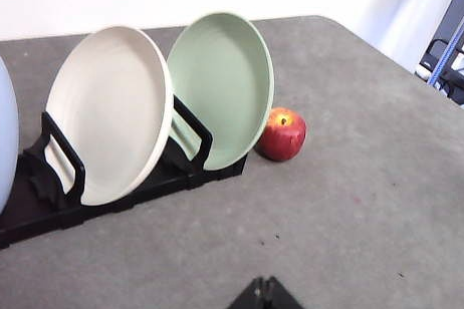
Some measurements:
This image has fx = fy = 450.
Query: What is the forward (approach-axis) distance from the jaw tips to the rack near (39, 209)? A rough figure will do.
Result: Approx. 35 cm
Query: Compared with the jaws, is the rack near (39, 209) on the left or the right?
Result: Left
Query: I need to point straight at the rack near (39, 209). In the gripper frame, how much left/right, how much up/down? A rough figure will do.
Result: 24 cm to the left and 11 cm down
